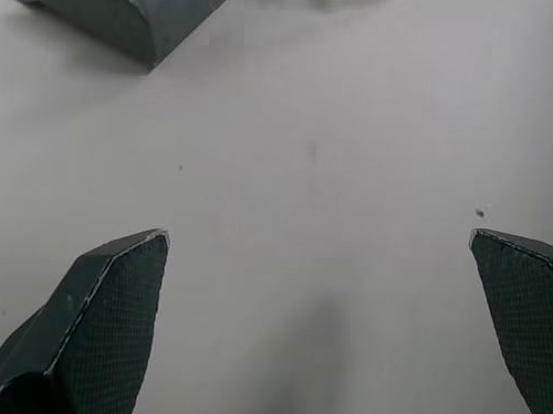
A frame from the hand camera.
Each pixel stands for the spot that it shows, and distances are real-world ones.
the spot at pixel (353, 274) to the spot at pixel (55, 24) straight line: 152mm
distance from the spot at pixel (334, 225) to the spot at pixel (368, 39): 89mm
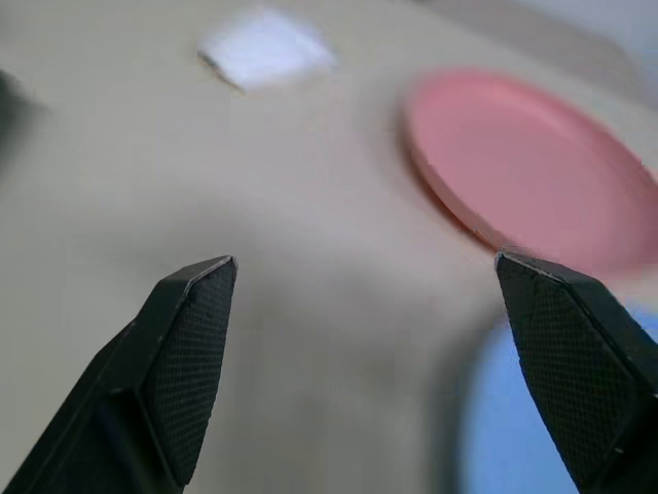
the spot at pixel (384, 198) to the spot at pixel (306, 68) straight line: 135mm
distance from the spot at pixel (270, 87) to the spot at pixel (392, 353): 200mm
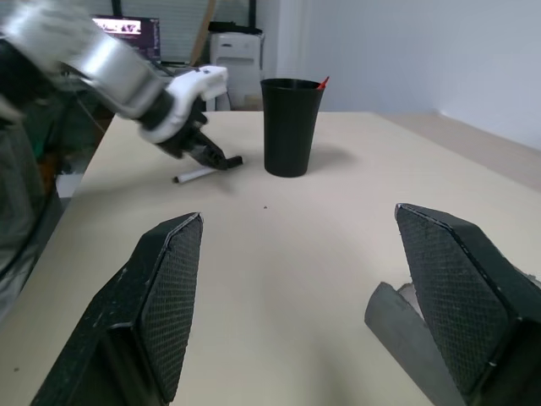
the spot at pixel (177, 100) to the spot at pixel (181, 223) straight line: 290mm
distance from the spot at pixel (30, 86) to the spot at pixel (160, 368): 304mm
